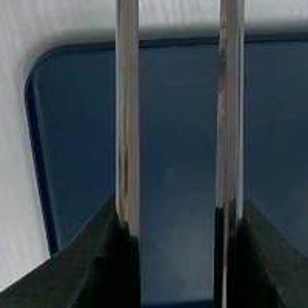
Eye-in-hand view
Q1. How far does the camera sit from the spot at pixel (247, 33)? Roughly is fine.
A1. 11in.

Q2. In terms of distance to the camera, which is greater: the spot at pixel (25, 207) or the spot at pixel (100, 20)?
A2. The spot at pixel (25, 207).

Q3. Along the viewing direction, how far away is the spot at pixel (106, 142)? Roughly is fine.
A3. 12in.

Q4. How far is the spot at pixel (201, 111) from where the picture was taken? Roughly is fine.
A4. 12in.

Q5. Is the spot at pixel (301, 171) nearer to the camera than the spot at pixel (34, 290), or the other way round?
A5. The spot at pixel (34, 290).

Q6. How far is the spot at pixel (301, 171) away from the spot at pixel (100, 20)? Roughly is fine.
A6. 5in.

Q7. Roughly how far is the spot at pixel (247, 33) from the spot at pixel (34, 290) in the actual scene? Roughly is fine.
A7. 8in.

